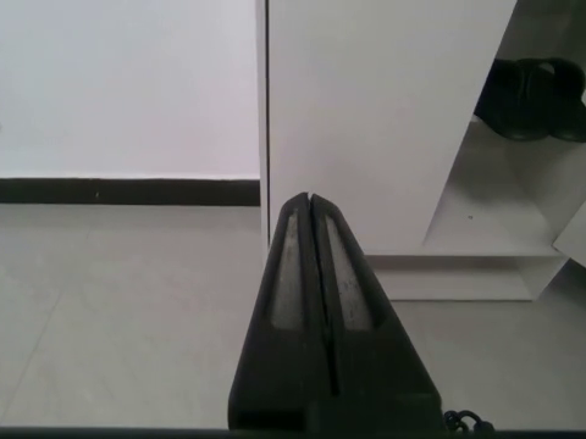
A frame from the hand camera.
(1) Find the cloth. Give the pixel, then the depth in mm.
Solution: No cloth in view, so I can't say.
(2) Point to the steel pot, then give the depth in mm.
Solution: I don't see any steel pot in this image.
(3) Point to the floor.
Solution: (71,318)
